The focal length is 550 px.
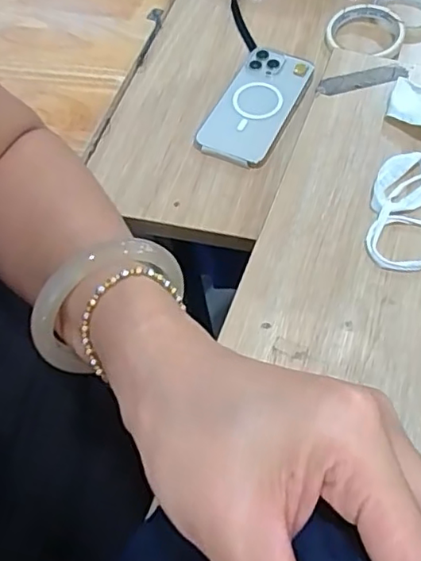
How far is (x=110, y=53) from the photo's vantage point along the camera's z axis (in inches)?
24.52

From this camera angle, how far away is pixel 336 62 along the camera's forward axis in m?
0.549

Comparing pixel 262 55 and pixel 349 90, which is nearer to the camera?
pixel 349 90

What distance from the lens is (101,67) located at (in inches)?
24.15

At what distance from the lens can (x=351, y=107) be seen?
1.695ft

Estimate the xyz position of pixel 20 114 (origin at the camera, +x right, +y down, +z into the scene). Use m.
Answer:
(-0.117, -0.105, 0.351)

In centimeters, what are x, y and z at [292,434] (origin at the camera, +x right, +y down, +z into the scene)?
(2.6, 4.4, 17.9)

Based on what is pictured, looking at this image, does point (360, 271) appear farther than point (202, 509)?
Yes

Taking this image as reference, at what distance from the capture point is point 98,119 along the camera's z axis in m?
0.599

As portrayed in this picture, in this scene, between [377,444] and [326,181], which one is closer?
[377,444]

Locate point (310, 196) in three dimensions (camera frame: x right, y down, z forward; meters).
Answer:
(0.088, -0.075, 0.480)

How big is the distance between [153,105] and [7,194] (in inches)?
12.36

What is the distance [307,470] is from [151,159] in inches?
17.78

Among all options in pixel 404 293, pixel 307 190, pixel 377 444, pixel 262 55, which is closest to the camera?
pixel 377 444

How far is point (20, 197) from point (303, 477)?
21.3 cm

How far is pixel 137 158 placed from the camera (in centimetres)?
58.5

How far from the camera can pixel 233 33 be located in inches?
25.18

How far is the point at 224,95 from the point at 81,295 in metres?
0.384

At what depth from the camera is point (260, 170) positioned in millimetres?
542

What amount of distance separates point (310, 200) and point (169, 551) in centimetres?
27.0

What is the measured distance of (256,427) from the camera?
0.605ft

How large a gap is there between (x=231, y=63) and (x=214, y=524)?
0.537m

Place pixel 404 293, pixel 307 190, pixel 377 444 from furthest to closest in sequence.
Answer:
pixel 307 190 > pixel 404 293 > pixel 377 444
